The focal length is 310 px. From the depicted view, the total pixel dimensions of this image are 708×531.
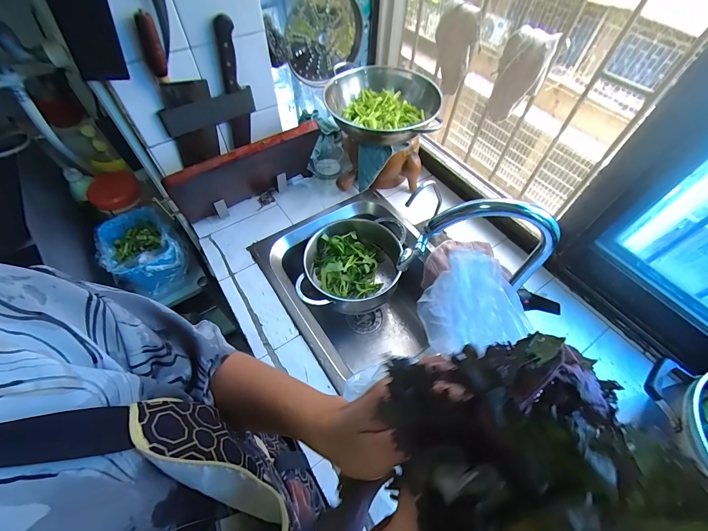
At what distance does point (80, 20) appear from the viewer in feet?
1.414

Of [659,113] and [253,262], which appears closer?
[659,113]

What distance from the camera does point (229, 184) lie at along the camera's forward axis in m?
0.718

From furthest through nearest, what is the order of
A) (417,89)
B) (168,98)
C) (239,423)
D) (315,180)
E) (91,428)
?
(315,180)
(417,89)
(168,98)
(239,423)
(91,428)

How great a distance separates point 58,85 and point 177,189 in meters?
0.636

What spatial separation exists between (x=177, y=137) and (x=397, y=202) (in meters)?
0.563

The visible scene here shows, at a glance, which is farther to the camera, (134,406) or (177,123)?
(177,123)

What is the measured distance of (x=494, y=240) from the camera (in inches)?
31.85

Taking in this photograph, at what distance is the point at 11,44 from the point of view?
0.453 metres

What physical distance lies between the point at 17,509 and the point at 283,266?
631mm

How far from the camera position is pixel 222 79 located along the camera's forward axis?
64.1 cm

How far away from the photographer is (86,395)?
0.643 ft

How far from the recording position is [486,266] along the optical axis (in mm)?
222

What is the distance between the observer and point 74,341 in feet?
0.689

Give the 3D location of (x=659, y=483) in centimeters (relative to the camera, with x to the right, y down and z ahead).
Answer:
(15.2, 10.9, 15.4)

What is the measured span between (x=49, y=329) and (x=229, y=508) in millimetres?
180

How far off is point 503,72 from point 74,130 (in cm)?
112.4

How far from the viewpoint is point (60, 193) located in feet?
2.679

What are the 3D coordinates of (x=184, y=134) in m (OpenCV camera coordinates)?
(-0.359, -0.277, 0.652)

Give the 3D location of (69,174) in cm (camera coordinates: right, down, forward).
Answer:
(-76.6, -24.6, 83.1)

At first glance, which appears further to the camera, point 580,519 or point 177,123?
point 177,123

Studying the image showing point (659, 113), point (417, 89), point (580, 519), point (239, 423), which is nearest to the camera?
point (580, 519)

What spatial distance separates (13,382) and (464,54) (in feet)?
3.041
